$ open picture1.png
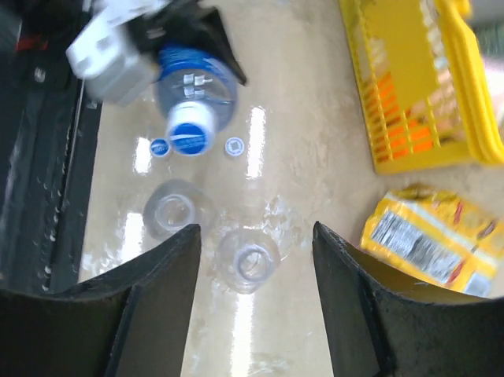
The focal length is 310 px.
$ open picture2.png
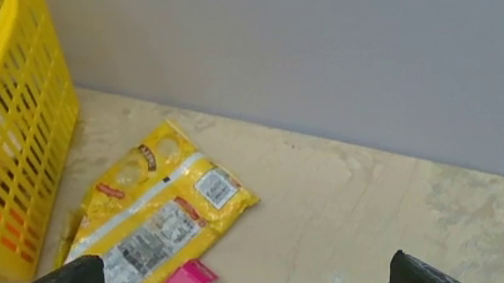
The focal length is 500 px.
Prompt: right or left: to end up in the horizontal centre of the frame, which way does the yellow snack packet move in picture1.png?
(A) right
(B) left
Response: (B) left

